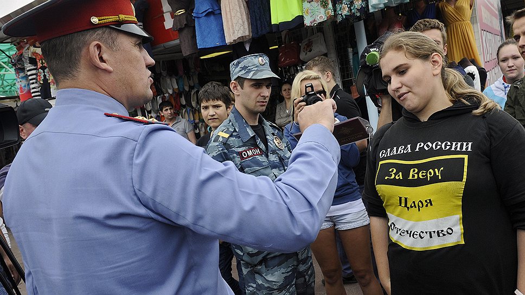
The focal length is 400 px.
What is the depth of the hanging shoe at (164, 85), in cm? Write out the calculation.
Edge pixels: (162, 75), (164, 94)
True span parallel to the image plane: about 35.7 cm
Span in the image = sqrt((164 - 162)^2 + (94 - 75)^2) = 19 px
Distance = focal length * true span / span in the image = 400 * 35.7 / 19 = 751.6 cm
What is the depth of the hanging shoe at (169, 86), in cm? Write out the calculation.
Edge pixels: (167, 76), (171, 94)
True span parallel to the image plane: about 34.5 cm
Span in the image = sqrt((171 - 167)^2 + (94 - 76)^2) = 18 px
Distance = focal length * true span / span in the image = 400 * 34.5 / 18 = 766.7 cm
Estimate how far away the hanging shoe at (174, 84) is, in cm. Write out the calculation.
Edge pixels: (172, 76), (175, 92)
True span parallel to the image plane: about 31.3 cm
Span in the image = sqrt((175 - 172)^2 + (92 - 76)^2) = 16 px
Distance = focal length * true span / span in the image = 400 * 31.3 / 16 = 782.5 cm
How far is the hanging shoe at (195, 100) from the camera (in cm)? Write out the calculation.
Edge pixels: (195, 89), (194, 108)
True span parallel to the image plane: about 36.5 cm
Span in the image = sqrt((195 - 194)^2 + (108 - 89)^2) = 19 px
Distance = focal length * true span / span in the image = 400 * 36.5 / 19 = 768.4 cm
